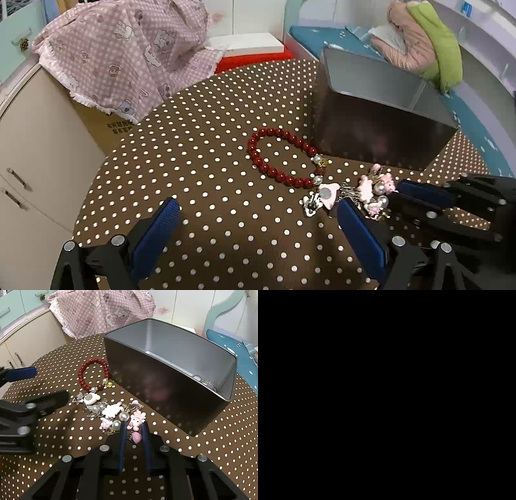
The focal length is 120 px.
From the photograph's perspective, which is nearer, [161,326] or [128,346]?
[128,346]

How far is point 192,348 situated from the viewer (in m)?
0.147

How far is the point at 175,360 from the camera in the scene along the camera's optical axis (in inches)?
7.23

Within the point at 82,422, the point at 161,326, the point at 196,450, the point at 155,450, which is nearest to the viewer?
the point at 155,450

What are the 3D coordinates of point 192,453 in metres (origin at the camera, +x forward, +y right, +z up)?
(0.107, 0.066, -0.062)

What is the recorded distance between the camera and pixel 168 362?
0.193 m

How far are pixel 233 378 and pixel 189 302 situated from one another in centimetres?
134.9

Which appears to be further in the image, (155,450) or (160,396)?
(160,396)

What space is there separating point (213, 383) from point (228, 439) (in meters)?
0.087

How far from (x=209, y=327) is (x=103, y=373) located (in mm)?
1407

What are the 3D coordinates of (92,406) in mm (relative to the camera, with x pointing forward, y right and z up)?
(142, -44, -14)

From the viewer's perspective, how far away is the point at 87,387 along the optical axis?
16.1cm

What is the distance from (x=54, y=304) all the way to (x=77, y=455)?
102.1 cm

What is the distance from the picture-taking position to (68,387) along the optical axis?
17.1cm

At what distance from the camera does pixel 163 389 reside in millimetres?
110

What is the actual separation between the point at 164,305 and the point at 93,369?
1.313 meters

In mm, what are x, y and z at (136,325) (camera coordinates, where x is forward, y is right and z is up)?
(154, 10, 98)

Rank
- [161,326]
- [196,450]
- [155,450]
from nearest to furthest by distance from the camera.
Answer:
[155,450]
[196,450]
[161,326]

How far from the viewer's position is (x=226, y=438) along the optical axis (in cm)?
11.1

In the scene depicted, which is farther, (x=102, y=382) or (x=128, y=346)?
(x=102, y=382)

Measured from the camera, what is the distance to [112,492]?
0.287 ft

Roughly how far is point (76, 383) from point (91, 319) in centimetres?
68.5

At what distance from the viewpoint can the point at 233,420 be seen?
0.124m
